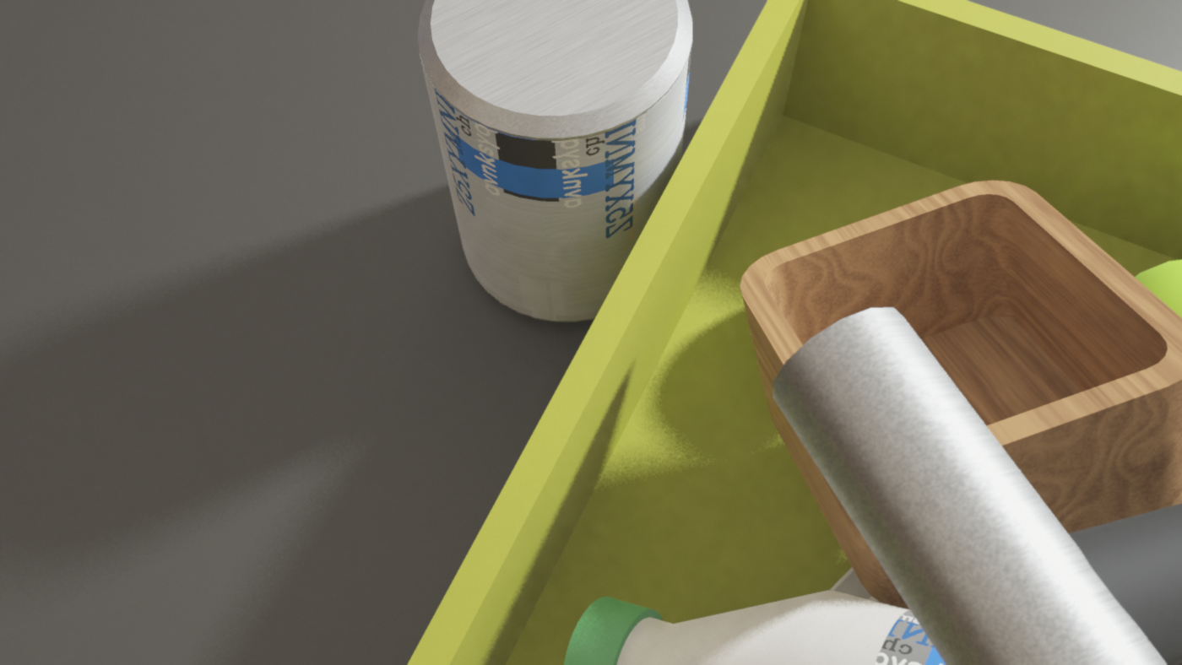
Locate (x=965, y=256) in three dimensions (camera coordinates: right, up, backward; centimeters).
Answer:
(10.7, 2.2, -32.3)

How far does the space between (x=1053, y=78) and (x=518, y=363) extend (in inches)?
7.48

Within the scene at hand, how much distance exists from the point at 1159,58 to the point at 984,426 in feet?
1.035

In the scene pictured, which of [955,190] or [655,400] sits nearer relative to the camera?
[955,190]

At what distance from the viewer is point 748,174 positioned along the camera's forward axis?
396 mm

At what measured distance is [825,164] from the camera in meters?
0.408

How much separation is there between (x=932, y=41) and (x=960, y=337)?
0.096m

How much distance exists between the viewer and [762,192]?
1.323ft

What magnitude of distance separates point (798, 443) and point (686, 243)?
0.071m

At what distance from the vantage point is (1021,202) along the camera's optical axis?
304 mm

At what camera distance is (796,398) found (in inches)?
7.57

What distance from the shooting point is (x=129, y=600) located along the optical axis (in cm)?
34.4

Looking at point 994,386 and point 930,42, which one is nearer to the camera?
point 994,386

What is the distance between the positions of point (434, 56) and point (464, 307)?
0.110 meters

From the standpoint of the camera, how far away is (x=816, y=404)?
0.617 ft

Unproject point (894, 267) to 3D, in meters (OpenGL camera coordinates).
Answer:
(0.086, 0.018, -0.320)

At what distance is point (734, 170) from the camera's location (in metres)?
0.363

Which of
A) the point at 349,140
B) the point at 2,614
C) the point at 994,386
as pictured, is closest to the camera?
the point at 994,386

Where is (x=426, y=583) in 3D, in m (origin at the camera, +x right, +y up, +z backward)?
(-0.050, -0.076, -0.345)

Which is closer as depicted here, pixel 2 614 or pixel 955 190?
pixel 955 190

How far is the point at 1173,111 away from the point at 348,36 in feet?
0.959

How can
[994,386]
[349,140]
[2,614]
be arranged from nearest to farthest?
[994,386] < [2,614] < [349,140]

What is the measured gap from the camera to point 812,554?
34.4 cm
